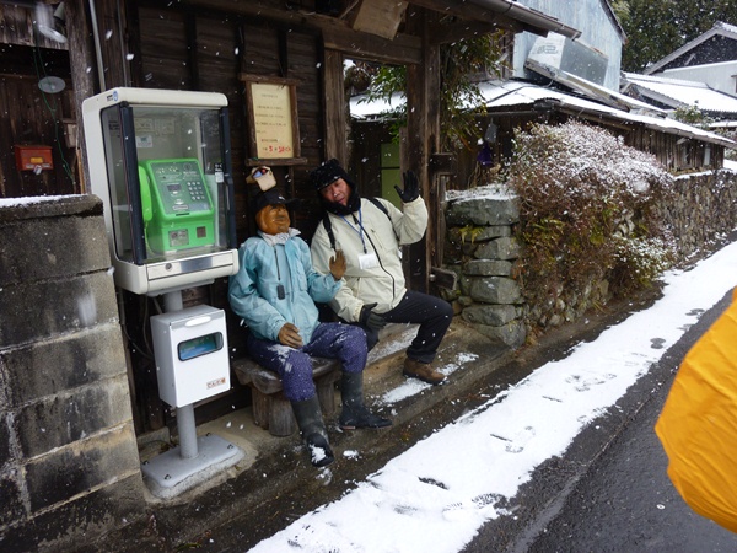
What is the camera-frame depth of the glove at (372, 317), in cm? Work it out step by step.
Edge pixels: (373, 303), (373, 331)
Actual span across the view ≈ 14.8 cm
Span in the image = 331 - 303 = 28 px
Focal length ≈ 530 px
Distance = focal length * actual span / span in the image = 530 * 14.8 / 28 = 280.1 cm
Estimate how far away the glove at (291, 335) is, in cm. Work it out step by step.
Edge pixels: (290, 323), (290, 347)
Actual span across the view ≈ 11.3 cm
Span in the image = 347 - 323 = 24 px
Distance = focal length * actual span / span in the image = 530 * 11.3 / 24 = 249.5 cm
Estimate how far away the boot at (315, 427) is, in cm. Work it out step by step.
Edge pixels: (304, 399), (322, 466)
Actual span across the view ≈ 34.1 cm
Span in the image = sqrt((322 - 304)^2 + (466 - 399)^2) = 69 px
Distance = focal length * actual span / span in the image = 530 * 34.1 / 69 = 261.9 cm
